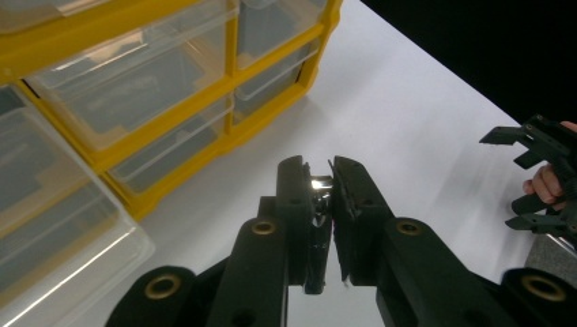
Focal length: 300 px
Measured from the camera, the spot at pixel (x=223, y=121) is 30.9 cm away.
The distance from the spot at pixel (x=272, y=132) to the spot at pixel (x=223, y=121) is 8.1 cm.
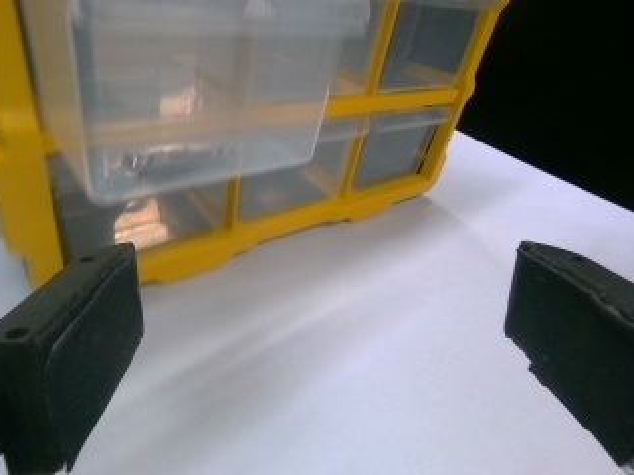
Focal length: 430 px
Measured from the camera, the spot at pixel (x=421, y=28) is 34.5 cm away.
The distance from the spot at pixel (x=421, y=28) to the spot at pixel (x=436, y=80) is 6.3 cm.
